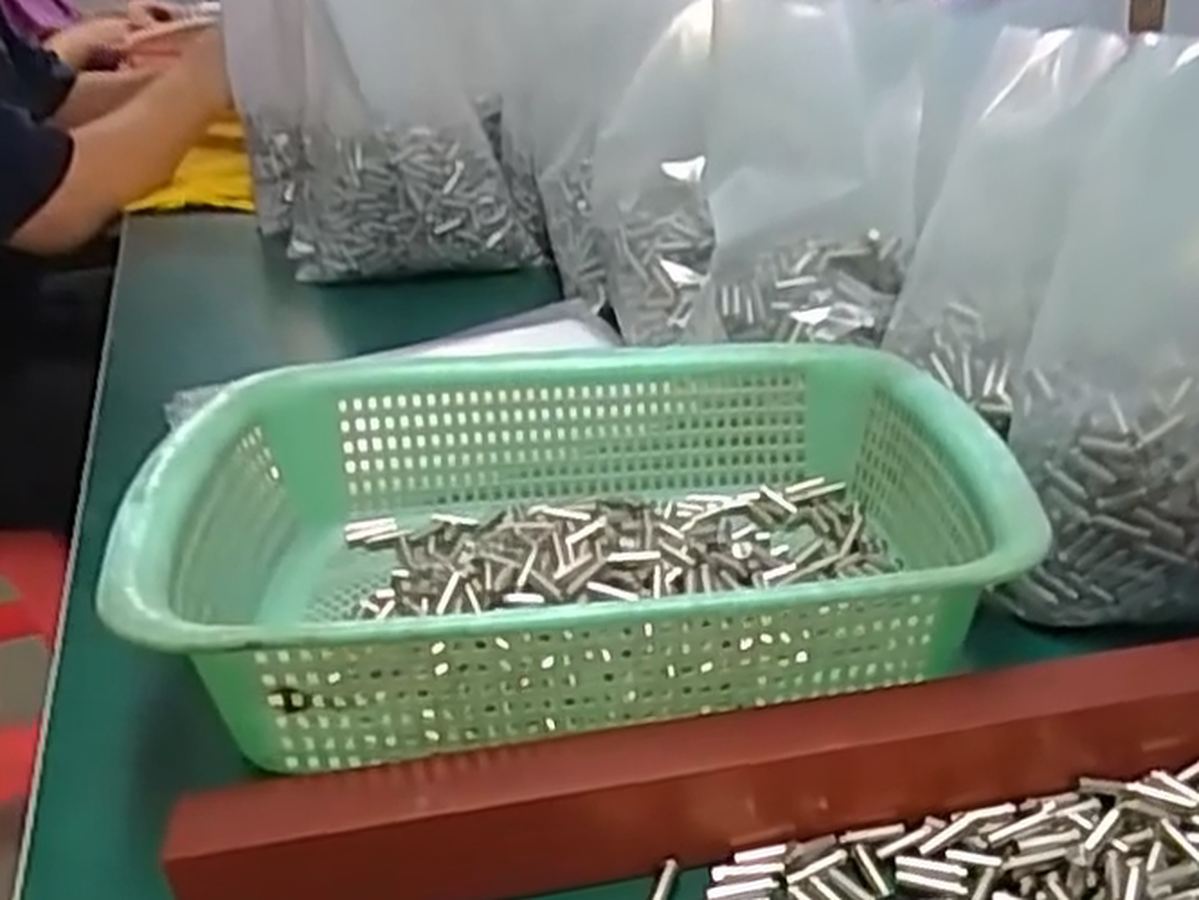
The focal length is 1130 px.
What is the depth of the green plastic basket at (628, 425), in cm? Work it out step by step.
Edge pixels: (96, 604), (1018, 460)
Real size ≈ 35.7 cm
Size in the image = √((1018 − 96)² + (604 − 460)²) = 933 px
Distance from the camera = focal length × real size / size in the image = 1130 × 35.7 / 933 = 43.2 cm
